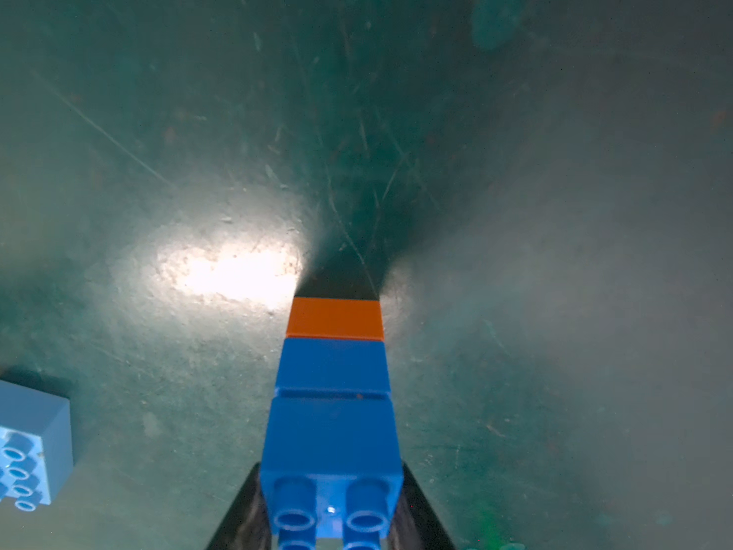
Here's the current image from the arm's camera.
1. If a horizontal line sweeps up the photo from its bottom edge, which would it touch first, the orange brick near (321, 317) or the short blue brick near (17, 420)?
The short blue brick
2. If you reflected this image in a mirror held along its bottom edge, would the reflection show the orange brick near (321, 317) to the left or right of the short blue brick near (17, 420)?
Right
3. To slide the short blue brick near (17, 420) away from the centre of the photo, which side of it should you push on, right or left?
Right
4. In image coordinates where y increases downward, which object has the smaller y value: the short blue brick near (17, 420) or the orange brick near (321, 317)?
The orange brick
